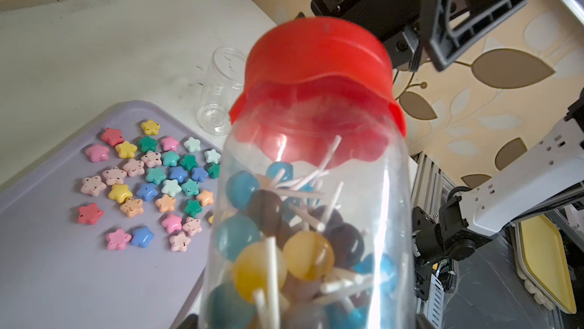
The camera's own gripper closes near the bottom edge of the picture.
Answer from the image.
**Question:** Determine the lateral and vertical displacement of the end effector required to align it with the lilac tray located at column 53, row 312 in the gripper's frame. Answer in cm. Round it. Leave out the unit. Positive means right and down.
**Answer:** -25, 14

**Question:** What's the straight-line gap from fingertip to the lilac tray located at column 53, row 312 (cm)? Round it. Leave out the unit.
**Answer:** 30

